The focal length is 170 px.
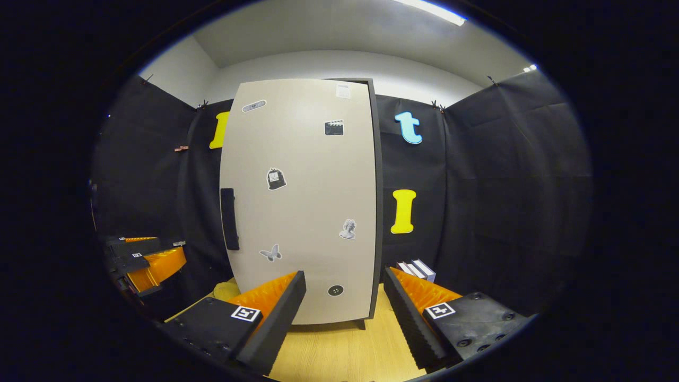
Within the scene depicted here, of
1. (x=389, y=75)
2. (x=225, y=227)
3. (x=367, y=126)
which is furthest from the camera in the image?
(x=389, y=75)

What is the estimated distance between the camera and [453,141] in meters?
0.883

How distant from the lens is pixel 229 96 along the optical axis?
77.6 cm

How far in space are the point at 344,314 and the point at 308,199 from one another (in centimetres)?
36.8

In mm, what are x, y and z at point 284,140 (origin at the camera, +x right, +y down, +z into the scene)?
(-114, -126, 315)

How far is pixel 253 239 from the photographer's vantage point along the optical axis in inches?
11.82

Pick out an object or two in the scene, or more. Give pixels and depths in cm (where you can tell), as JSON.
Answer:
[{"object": "cabinet door", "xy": [302, 201], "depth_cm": 32.7}, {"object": "table", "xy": [339, 353]}]

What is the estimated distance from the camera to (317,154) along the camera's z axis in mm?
333

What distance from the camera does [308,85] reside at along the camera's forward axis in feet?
1.062

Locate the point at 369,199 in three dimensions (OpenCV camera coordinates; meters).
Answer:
(0.062, 0.012, 0.367)

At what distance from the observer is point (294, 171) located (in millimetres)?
321

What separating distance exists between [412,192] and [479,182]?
413 mm

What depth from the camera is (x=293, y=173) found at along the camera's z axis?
32.1 cm

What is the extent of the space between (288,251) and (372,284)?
0.235 metres

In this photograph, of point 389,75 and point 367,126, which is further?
point 389,75

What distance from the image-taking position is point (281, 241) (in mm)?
315

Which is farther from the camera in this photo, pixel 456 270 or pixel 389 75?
pixel 389 75

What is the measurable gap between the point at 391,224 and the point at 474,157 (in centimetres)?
67.3
